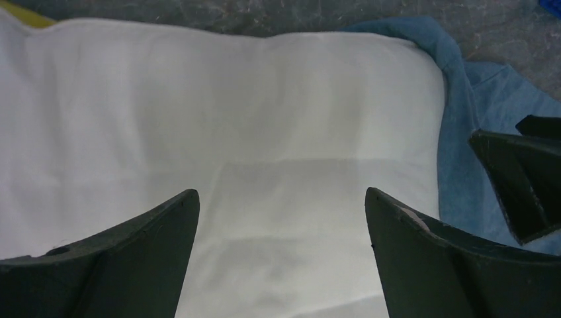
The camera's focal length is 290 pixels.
> By how much should the gripper move forward to bring its tips level with the white pillow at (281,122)? A rough figure will do. Reply in plain English.
71 millimetres more.
